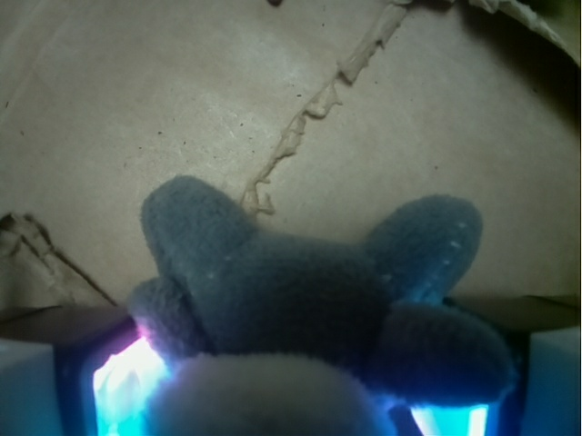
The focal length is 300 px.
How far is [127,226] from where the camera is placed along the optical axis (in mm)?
63

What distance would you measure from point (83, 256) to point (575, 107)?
0.123 m

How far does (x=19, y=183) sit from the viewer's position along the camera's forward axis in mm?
62

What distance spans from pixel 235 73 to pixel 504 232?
0.234 ft

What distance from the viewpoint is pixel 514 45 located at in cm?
6.8

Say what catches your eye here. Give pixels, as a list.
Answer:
- gray animal (300,300)

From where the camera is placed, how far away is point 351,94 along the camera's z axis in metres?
0.067

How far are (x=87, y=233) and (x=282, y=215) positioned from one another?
42 millimetres

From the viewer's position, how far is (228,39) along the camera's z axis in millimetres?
67

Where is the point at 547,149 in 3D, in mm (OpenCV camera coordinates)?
(66, -18, 67)

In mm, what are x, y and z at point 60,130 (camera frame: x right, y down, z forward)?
(-48, -21, 64)

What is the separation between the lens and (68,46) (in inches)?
2.55

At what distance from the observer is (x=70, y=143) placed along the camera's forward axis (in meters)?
0.064

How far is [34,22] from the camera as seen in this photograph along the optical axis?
0.209 ft

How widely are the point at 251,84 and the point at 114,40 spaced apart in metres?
0.034
